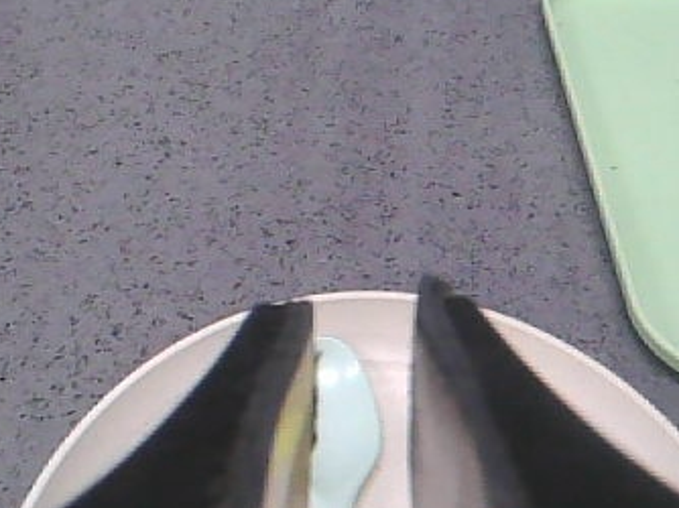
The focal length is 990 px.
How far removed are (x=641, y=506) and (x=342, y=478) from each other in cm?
24.0

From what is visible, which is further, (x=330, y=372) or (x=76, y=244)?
(x=76, y=244)

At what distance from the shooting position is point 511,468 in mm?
81

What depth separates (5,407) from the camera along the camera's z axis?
33.0cm

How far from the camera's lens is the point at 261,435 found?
8.9 cm

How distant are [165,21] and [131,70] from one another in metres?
0.042

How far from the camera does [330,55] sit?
1.536ft

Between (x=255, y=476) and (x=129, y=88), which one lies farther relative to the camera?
(x=129, y=88)

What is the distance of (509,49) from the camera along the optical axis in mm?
477

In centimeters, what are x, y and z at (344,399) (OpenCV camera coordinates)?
(0.2, 4.5, 32.3)

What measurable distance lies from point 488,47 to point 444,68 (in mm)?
30

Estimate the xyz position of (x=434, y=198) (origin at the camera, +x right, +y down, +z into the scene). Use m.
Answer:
(0.038, -0.023, 0.403)

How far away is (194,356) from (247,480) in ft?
0.777

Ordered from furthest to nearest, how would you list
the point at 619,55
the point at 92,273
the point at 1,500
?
the point at 619,55 → the point at 92,273 → the point at 1,500

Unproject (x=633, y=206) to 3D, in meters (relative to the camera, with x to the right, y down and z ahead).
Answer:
(0.118, -0.019, 0.401)

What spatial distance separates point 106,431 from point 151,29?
243 millimetres

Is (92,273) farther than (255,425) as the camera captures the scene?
Yes

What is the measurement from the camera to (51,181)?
1.319ft

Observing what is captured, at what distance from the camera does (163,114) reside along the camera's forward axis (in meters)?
0.434

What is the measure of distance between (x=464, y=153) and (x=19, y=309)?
0.188m

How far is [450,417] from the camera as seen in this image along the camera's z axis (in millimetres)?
98

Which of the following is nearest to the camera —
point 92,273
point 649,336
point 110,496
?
point 110,496

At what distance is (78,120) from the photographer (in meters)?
0.428
